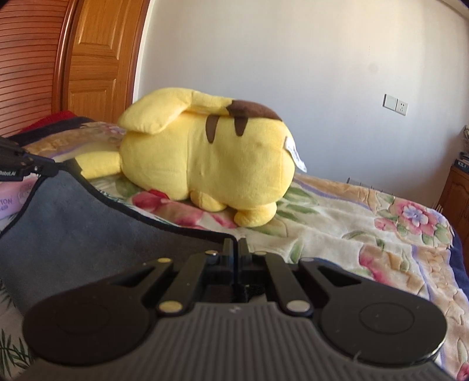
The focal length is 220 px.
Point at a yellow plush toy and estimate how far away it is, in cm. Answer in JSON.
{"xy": [222, 152], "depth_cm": 35.7}
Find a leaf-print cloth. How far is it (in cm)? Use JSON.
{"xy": [393, 241], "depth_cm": 37.9}
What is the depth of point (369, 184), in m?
1.141
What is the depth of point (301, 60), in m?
1.036
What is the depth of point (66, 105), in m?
0.591
